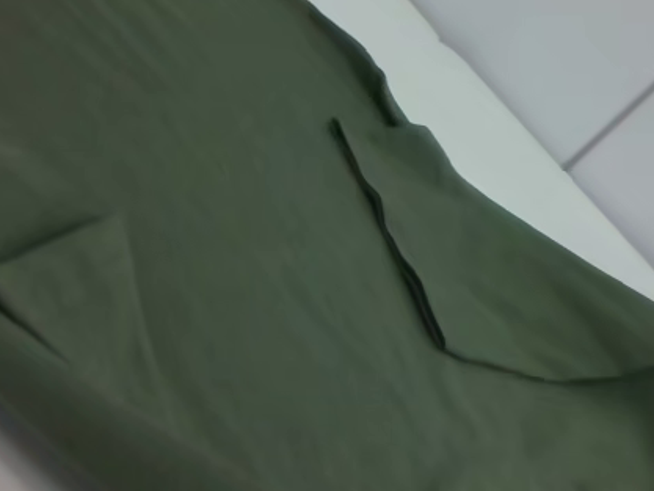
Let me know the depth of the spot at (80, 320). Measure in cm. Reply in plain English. The spot at (80, 320) sits 29.8 cm from the camera.
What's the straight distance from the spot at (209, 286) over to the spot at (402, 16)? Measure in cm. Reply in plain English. The actual distance between the spot at (209, 286) and the spot at (402, 16) is close to 61.7 cm.
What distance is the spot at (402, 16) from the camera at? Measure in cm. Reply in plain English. The depth at the spot at (402, 16) is 91.6 cm.
